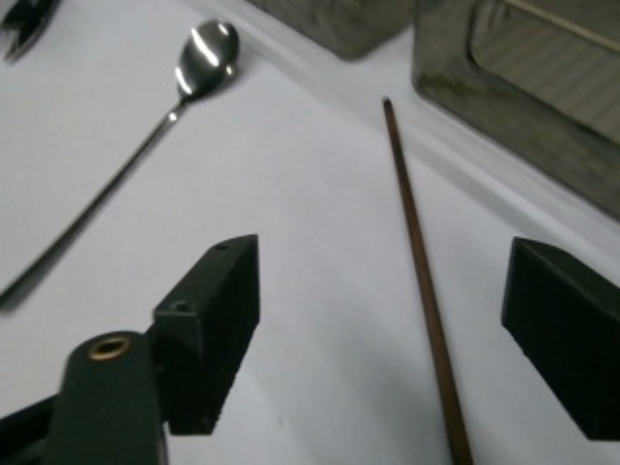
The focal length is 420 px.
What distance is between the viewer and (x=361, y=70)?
22.8 centimetres

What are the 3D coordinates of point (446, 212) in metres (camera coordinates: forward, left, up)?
(0.170, -0.056, 0.008)

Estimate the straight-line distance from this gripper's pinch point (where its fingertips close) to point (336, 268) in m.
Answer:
0.055

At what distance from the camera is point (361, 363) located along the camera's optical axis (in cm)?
14.4

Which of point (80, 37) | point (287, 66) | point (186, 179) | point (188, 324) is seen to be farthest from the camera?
point (80, 37)

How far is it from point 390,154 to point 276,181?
0.178ft

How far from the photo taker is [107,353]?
0.213 ft

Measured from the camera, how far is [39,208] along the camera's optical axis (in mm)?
213

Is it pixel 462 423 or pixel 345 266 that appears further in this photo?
pixel 345 266

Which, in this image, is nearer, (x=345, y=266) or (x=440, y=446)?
(x=440, y=446)

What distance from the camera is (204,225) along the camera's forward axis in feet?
0.621

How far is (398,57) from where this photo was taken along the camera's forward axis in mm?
230

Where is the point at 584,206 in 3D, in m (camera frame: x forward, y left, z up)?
(0.160, -0.109, 0.010)

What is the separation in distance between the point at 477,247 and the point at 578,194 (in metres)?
0.049

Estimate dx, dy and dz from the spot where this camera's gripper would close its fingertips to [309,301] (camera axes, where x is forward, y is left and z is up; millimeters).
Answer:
(49, 17, -20)

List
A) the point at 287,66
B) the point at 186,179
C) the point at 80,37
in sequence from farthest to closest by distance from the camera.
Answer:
the point at 80,37 → the point at 287,66 → the point at 186,179

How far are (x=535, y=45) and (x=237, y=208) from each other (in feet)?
0.567

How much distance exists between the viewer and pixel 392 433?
13.0 centimetres

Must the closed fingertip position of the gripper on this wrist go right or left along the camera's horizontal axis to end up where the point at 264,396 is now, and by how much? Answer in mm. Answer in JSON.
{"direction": "left", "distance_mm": 32}

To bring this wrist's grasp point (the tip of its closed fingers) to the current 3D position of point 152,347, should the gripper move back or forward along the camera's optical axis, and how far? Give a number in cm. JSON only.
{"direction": "back", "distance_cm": 4.5}

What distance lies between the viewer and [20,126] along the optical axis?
0.253m

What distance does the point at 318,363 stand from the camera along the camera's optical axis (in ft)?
0.481

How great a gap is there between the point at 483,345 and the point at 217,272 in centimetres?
10.0

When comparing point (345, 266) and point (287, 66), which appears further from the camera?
point (287, 66)

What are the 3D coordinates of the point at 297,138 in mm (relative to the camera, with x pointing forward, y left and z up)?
(209, 6, 46)

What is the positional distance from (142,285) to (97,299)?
0.062ft

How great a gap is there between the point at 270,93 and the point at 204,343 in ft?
0.616
